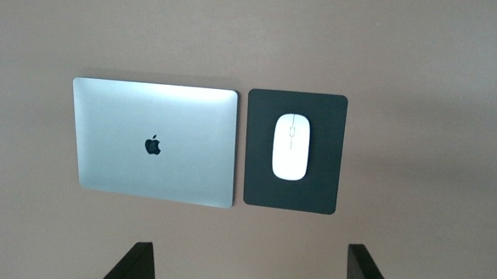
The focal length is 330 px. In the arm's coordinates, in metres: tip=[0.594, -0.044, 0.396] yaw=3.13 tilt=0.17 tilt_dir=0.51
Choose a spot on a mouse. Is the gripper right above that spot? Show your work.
Mouse: at (291, 147)
Where the gripper would land: (299, 134)
Gap right in the picture ≈ -0.013 m
Gap up in the picture ≈ -0.022 m
Picture right, in the arm's axes = (cos(yaw), sin(yaw)) = (cos(3.13), sin(3.13)) = (-1.000, 0.012)
Picture up, in the arm's axes = (-sin(yaw), cos(yaw)) = (-0.012, -1.000)
Move = gap right * picture right + gap up * picture up = -0.013 * (-1.000, 0.012) + (-0.022) * (-0.012, -1.000) = (0.013, 0.022) m
Goal = tip + move = (0.594, -0.044) + (0.013, 0.022) = (0.607, -0.022) m
Length of the move = sqrt(0.013^2 + 0.022^2) = 0.026 m
Lined up (within 0.02 m)? 0.026 >= 0.02, so no
